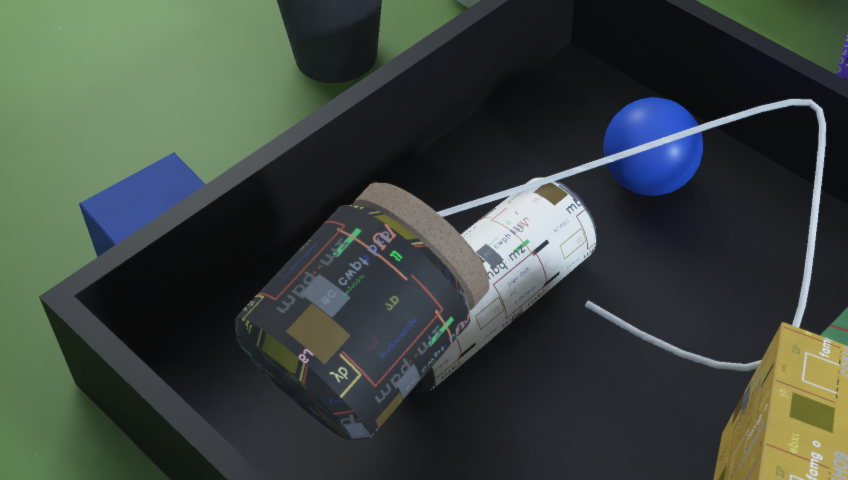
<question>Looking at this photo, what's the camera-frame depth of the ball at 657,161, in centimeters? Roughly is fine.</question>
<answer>70 cm.</answer>
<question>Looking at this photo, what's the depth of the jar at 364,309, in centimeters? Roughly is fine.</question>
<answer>54 cm.</answer>
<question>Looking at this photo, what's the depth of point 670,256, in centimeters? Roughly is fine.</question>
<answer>71 cm.</answer>
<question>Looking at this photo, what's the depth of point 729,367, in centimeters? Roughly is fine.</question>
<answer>61 cm.</answer>
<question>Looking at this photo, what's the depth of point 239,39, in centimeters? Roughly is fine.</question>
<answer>85 cm.</answer>
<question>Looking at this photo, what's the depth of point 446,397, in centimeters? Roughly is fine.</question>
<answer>65 cm.</answer>
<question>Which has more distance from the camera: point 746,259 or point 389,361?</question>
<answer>Point 746,259.</answer>
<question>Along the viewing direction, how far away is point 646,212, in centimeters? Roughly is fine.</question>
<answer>73 cm.</answer>
